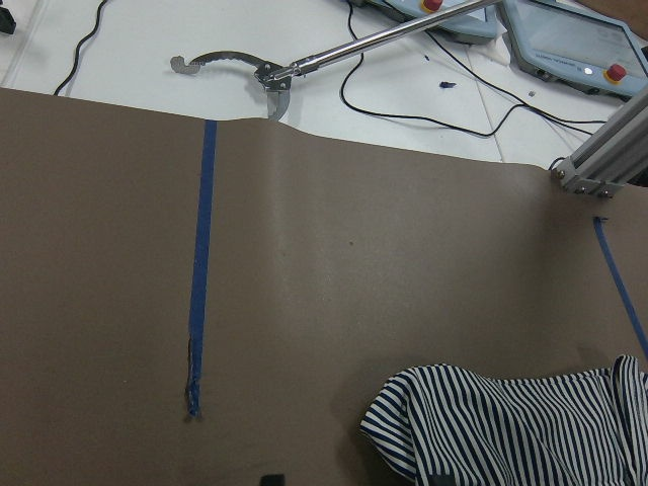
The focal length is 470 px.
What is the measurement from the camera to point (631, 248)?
49.2cm

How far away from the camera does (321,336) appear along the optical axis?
1.138 ft

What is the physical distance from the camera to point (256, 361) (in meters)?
0.323

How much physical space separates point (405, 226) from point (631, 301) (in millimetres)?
237

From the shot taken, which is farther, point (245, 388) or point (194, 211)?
point (194, 211)

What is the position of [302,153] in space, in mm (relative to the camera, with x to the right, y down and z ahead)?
(-20, -84, 431)

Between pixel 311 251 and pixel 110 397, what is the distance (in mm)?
175

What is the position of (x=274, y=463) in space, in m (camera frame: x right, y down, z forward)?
(-0.031, 0.136, 0.295)

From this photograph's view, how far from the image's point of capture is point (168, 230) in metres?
0.355

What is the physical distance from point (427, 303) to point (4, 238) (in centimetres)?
31.4

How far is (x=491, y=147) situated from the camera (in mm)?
686

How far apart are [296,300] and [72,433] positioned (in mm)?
165

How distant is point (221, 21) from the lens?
0.659m

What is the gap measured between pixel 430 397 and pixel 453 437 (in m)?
0.030

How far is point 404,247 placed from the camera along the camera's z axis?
16.13 inches

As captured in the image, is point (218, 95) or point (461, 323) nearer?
point (461, 323)

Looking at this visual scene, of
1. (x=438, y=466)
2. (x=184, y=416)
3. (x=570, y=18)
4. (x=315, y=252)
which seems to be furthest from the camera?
(x=570, y=18)

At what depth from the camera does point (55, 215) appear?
0.336 meters

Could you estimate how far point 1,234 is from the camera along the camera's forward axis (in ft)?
1.044

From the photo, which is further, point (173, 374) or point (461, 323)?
point (461, 323)

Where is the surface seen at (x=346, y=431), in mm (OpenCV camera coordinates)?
(15, 127, 320)

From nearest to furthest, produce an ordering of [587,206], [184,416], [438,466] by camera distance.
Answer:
[184,416] → [438,466] → [587,206]

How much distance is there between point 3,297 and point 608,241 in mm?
534
